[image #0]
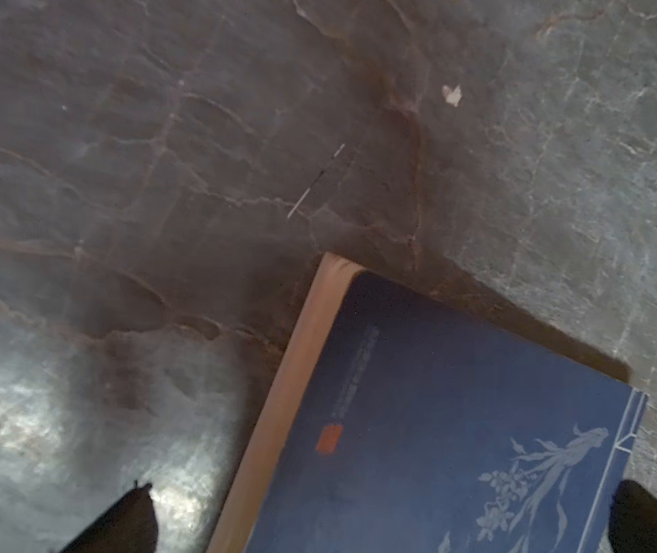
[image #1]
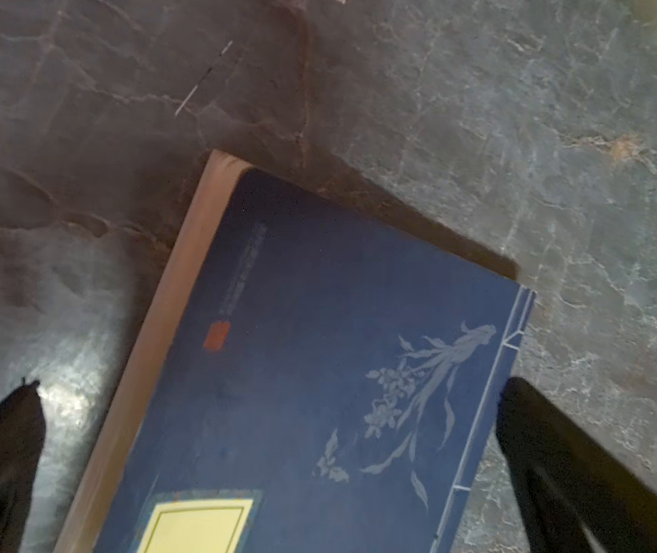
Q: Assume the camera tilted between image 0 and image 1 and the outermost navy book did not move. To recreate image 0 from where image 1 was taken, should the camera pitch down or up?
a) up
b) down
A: a)
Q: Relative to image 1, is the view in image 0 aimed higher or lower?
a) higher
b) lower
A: a)
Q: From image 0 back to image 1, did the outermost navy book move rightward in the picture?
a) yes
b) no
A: b)
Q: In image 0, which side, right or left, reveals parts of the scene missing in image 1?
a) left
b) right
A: a)
